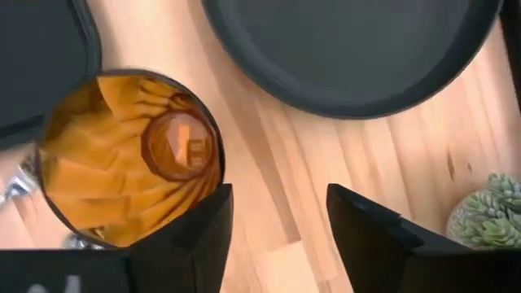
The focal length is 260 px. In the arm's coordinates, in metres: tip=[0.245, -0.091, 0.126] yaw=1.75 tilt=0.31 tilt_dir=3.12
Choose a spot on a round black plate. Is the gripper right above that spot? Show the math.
Round black plate: at (352, 58)
Going straight down, the gripper lands at: (260, 158)
Error right in the image ≈ 0.086 m
Error up in the image ≈ 0.095 m
Image right, in the arm's axes = (cos(yaw), sin(yaw)) = (cos(1.75), sin(1.75)) = (-0.178, 0.984)
Image up, in the arm's axes = (-sin(yaw), cos(yaw)) = (-0.984, -0.178)
Move = error right × image right + error up × image up = 0.086 × (-0.178, 0.984) + 0.095 × (-0.984, -0.178) = (-0.109, 0.068) m
New position = tip + move = (0.245, -0.091) + (-0.109, 0.068) = (0.136, -0.023) m
Length of the move = √((-0.109)² + 0.068²) = 0.128 m
Lined up (within 0.02 m)? 0.128 ≥ 0.02, so no
